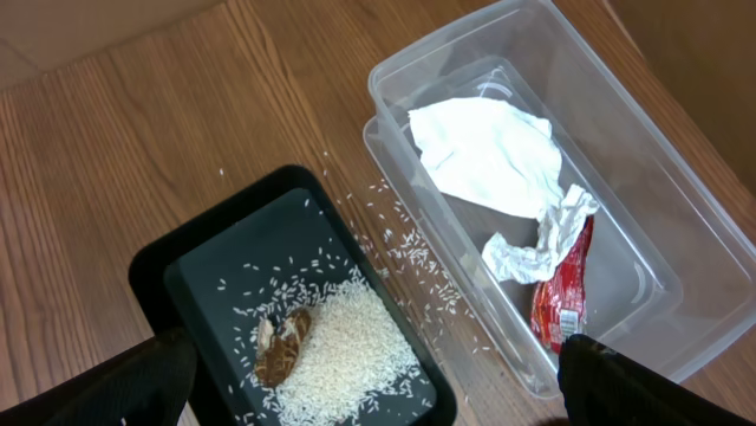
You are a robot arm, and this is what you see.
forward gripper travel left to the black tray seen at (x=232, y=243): 26 centimetres.
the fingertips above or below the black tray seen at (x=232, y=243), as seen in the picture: Below.
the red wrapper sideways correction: Right: 17 centimetres.
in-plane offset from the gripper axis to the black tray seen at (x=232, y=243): Left: 15 centimetres; down: 12 centimetres.
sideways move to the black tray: Left: 15 centimetres.
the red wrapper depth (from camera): 36 centimetres.
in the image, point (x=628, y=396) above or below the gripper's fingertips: Below.
